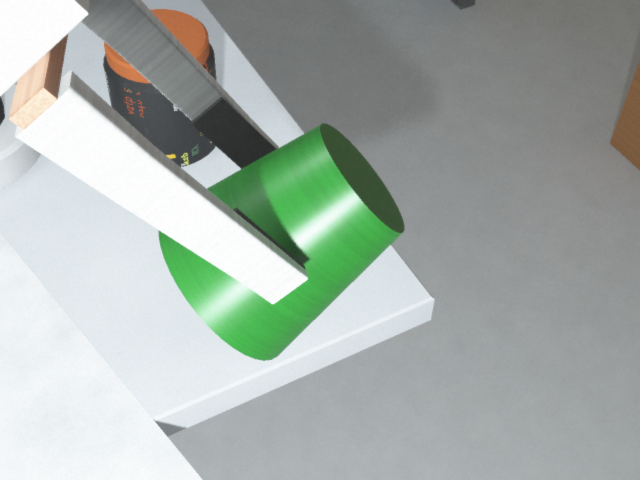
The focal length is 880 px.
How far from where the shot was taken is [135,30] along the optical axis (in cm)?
36.4

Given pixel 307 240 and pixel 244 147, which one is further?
pixel 244 147

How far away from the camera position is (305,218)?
0.344 metres

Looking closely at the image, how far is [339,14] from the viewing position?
248.6 cm

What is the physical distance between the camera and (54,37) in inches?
10.63

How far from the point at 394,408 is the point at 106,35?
4.470ft

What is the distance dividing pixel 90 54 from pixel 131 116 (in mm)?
180

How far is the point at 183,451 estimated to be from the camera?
157.9cm

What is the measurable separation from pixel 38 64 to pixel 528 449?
1.469 m

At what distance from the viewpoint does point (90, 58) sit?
0.837 meters

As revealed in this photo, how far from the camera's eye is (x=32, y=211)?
70.5 centimetres

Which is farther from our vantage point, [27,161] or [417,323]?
[27,161]

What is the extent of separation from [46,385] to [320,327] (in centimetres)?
19.3

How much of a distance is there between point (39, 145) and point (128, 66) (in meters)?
0.413

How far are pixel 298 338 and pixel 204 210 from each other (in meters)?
0.340

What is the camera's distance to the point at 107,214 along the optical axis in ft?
2.310

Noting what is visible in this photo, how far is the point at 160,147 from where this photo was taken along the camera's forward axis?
2.342 feet

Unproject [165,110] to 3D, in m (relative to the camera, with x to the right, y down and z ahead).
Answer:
(-0.120, -0.101, 0.686)

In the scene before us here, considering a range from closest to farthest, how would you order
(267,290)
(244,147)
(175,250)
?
1. (267,290)
2. (175,250)
3. (244,147)

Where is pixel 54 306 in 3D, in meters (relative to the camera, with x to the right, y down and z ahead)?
(-0.193, 0.048, 0.642)

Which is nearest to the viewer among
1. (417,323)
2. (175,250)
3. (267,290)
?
(267,290)

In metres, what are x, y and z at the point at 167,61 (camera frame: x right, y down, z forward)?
(-0.065, -0.076, 0.373)

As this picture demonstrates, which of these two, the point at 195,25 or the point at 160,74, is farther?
the point at 195,25
